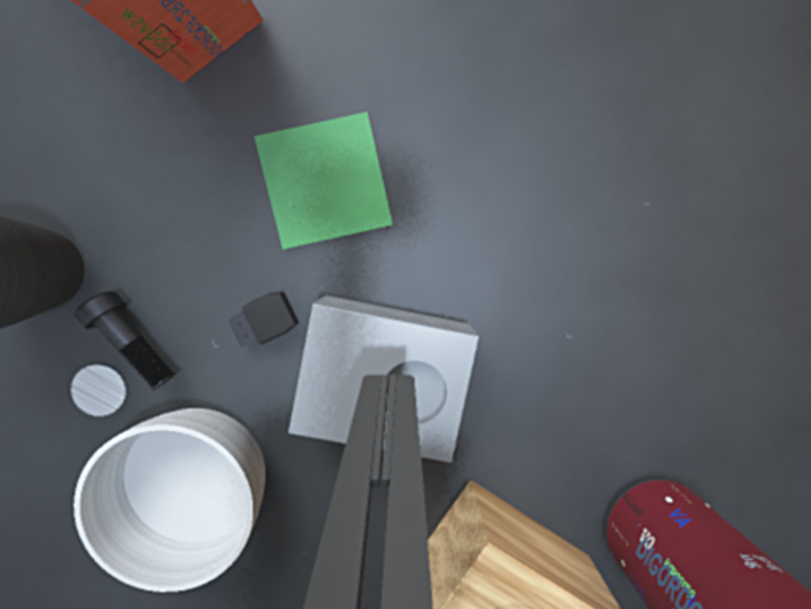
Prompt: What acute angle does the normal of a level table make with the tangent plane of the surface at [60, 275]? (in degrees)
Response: 10

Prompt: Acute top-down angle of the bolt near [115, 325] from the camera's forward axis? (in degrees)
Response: 37

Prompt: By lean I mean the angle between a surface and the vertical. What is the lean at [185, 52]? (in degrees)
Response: 0

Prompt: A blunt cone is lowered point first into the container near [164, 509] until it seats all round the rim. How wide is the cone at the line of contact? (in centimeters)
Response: 7

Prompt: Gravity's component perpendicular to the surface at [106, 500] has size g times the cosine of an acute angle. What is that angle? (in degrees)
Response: 83

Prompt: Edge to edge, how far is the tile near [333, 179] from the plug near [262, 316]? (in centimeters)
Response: 2

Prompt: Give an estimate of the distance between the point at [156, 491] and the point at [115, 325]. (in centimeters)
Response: 8

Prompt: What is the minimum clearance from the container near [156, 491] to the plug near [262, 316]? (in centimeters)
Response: 3

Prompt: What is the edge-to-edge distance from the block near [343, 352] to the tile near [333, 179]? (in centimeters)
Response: 3

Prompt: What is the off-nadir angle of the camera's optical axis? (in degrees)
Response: 8

